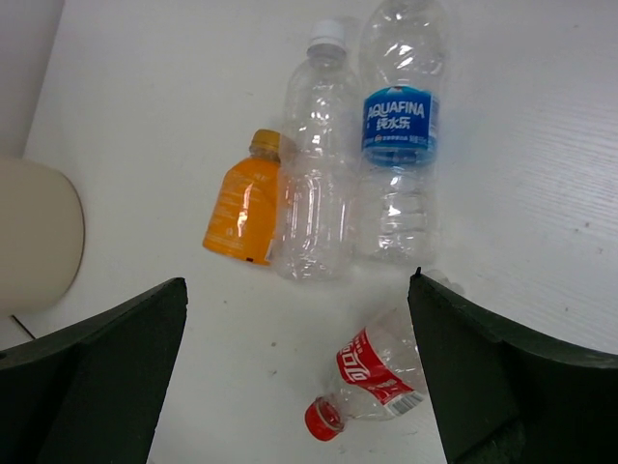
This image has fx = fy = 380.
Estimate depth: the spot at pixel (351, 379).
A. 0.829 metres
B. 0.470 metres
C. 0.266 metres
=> C
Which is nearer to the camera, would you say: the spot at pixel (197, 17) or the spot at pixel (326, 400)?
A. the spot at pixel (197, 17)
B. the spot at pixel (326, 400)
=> B
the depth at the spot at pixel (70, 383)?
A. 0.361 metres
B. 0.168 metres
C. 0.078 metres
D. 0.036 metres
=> C
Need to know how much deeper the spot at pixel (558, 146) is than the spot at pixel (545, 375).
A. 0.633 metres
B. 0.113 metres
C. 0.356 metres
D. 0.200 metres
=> D
